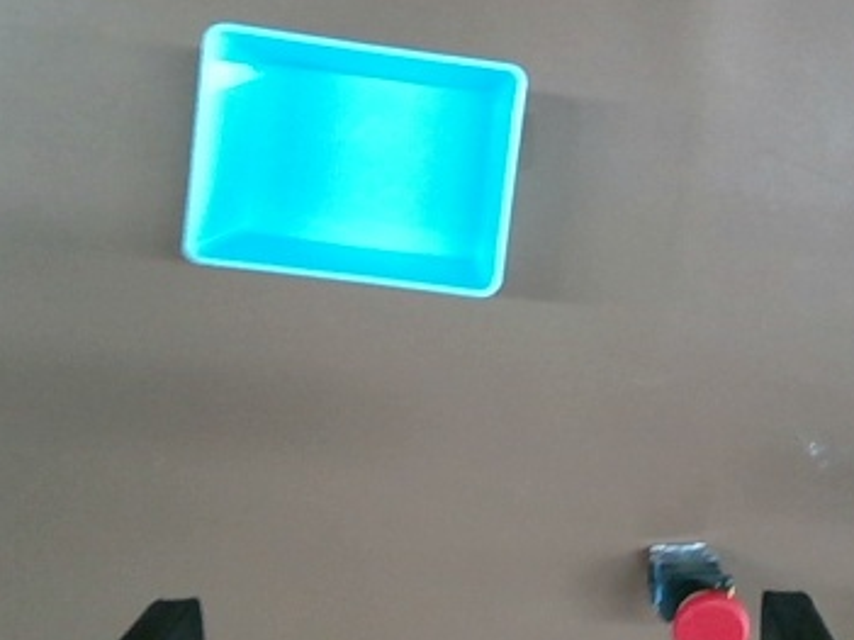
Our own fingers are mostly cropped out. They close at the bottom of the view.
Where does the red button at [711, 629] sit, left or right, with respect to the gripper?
right
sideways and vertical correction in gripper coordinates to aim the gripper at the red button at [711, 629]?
right: 0.090 m, down: 0.144 m
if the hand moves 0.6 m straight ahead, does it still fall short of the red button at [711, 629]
no
